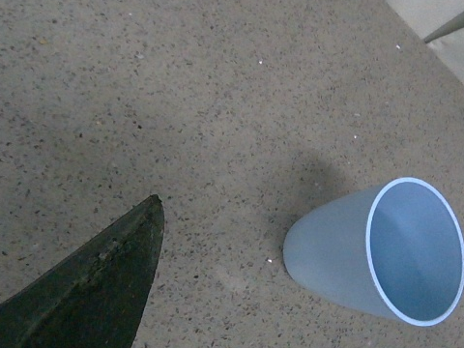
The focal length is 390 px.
Prompt: How far is it from the fingertips to the blue cup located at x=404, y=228?
Response: 174 mm

